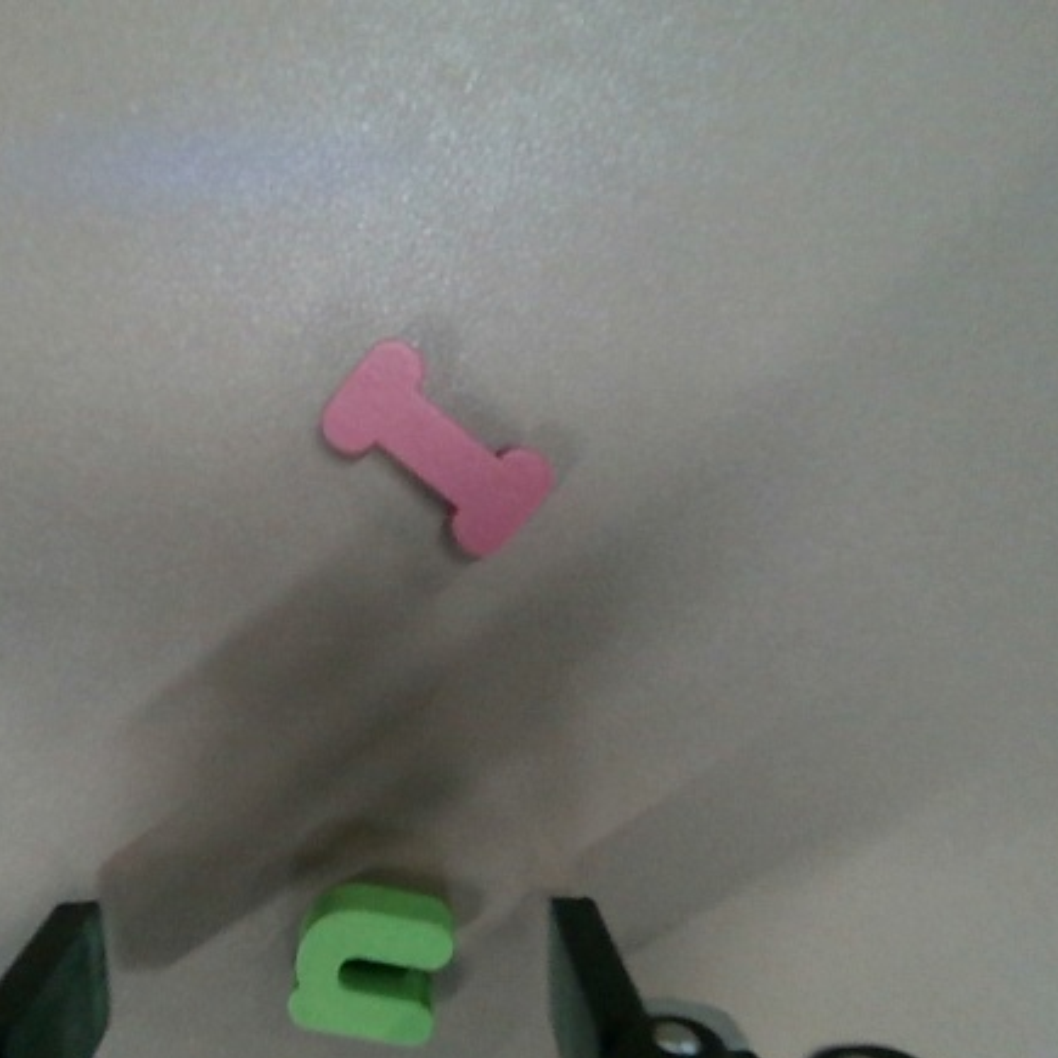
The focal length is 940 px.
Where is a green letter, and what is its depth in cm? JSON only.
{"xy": [373, 966], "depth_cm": 15.7}
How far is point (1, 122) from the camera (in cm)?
12.5
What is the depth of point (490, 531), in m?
0.133
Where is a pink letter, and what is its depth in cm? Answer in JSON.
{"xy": [434, 448], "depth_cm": 13.0}
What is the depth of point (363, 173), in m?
0.128
